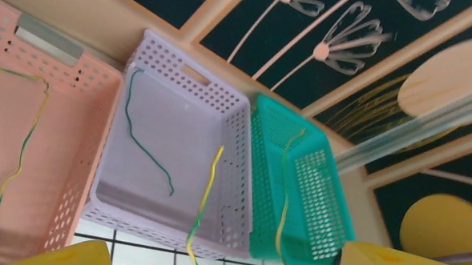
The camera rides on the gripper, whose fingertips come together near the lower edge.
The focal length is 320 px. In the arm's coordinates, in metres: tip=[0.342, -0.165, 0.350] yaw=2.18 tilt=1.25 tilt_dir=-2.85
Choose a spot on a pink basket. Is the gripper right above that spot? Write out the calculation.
Pink basket: at (43, 202)
Spot straight below the gripper: below the picture
Error right in the picture ≈ 0.012 m
Error up in the picture ≈ 0.144 m
Picture right, in the arm's axes = (cos(yaw), sin(yaw)) = (cos(2.18), sin(2.18)) = (-0.572, 0.820)
Picture up, in the arm's axes = (-sin(yaw), cos(yaw)) = (-0.820, -0.572)
Move = error right · picture right + error up · picture up = 0.012 · (-0.572, 0.820) + 0.144 · (-0.820, -0.572) = (-0.125, -0.073) m
Target = tip + move = (0.342, -0.165) + (-0.125, -0.073) = (0.217, -0.238) m
Distance to move = √((-0.125)² + (-0.073)²) = 0.145 m
Lined up (within 0.02 m)? 0.145 ≥ 0.02, so no
